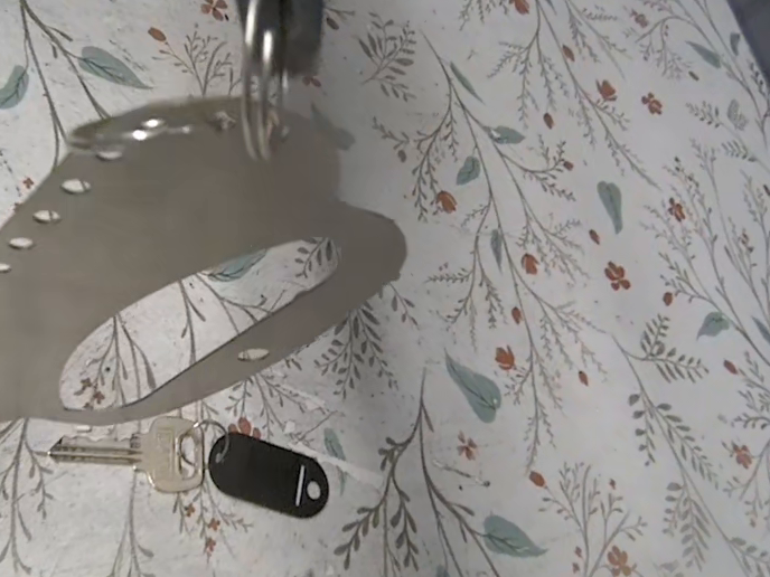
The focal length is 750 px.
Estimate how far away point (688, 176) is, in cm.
47.5
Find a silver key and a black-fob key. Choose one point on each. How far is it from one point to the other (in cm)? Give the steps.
Silver key: at (162, 451), depth ≈ 26.5 cm
Black-fob key: at (260, 474), depth ≈ 27.5 cm
Difference in the image plane ≈ 3.5 cm
Depth difference = 27.5 - 26.5 = 1.0 cm
Straight-line distance = sqrt(difference in the image plane^2 + depth difference^2) = sqrt(3.5^2 + 1.0^2) = 3.6 cm
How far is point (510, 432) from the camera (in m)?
0.337
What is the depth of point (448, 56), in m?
0.417
